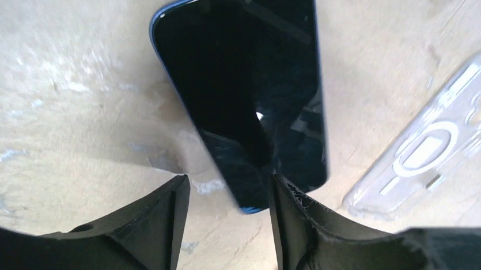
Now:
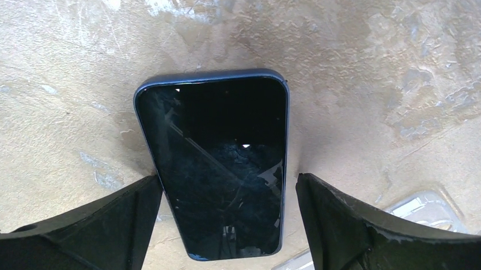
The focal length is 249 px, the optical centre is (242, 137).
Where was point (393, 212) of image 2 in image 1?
[449, 92]
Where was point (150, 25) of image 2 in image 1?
out of view
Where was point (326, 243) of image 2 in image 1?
on the gripper
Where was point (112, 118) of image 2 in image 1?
[143, 94]
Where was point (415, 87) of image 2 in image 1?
out of view
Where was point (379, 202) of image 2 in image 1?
[432, 86]
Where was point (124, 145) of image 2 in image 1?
[165, 120]
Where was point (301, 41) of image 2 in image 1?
out of view
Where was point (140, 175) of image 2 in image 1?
[189, 146]
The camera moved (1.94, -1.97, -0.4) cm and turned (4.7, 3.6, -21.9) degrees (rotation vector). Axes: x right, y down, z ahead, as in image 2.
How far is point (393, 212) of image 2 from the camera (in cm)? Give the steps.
In image 1: (449, 92)
Lens distortion: small
Corrected for the turn = (449, 92) rotated by (-4.7, -3.6, 21.9) degrees = (422, 187)
Shift in x = 422 - 393 = 29 px
Pixels from centre = 422 - 242 = 180 px
Depth = (focal length * move right - pixels from centre * move ahead) / shift = (249 * 1.94 - 180 * (-0.4)) / 29 = (483.06 - (-72)) / 29 = 555.06 / 29 = 19.1 cm
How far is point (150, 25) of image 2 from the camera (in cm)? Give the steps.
In image 1: out of view, so can't triangulate
Depth ≈ 10.2 cm
